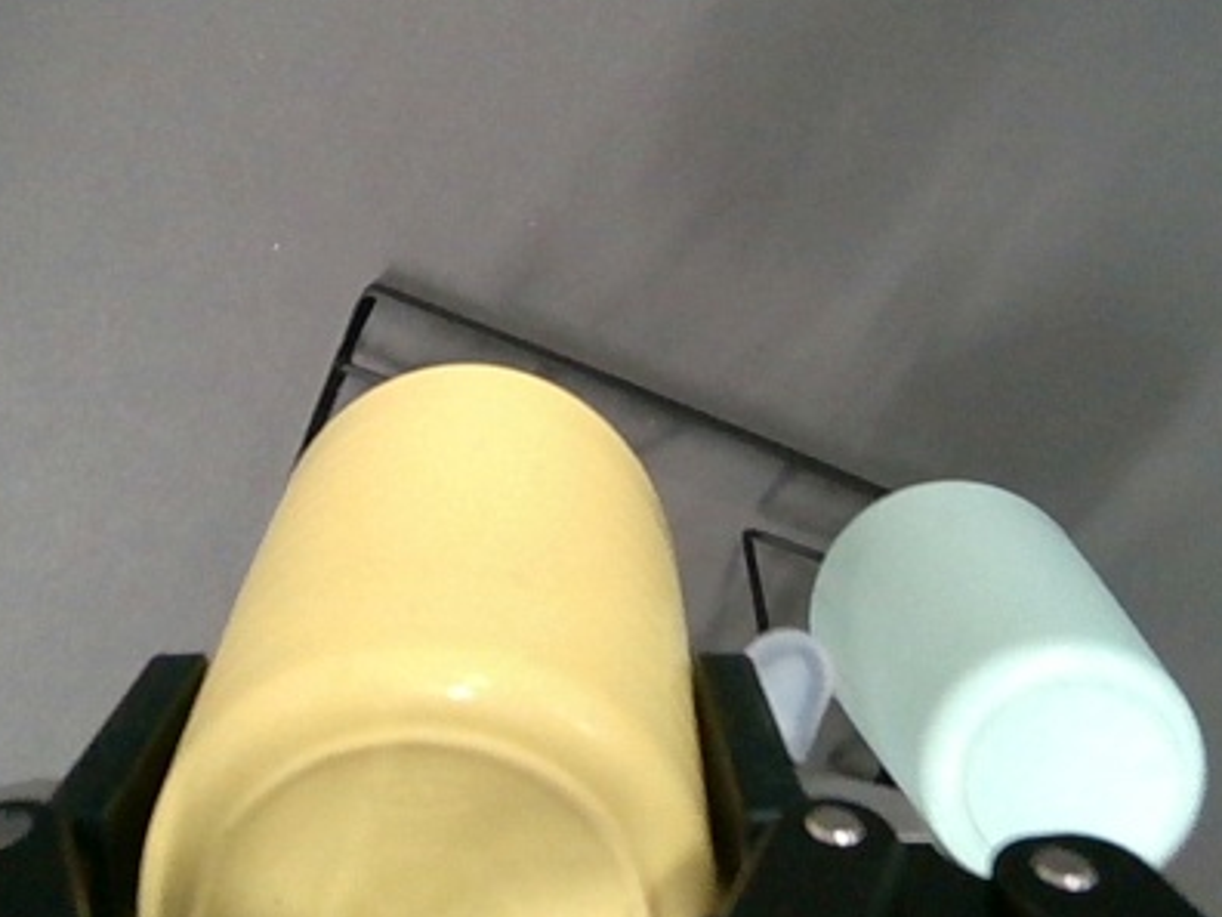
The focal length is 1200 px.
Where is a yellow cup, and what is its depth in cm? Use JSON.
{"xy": [430, 825], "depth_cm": 12.0}
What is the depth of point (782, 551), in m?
0.397
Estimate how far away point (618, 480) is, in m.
0.174
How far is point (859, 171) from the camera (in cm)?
37.1
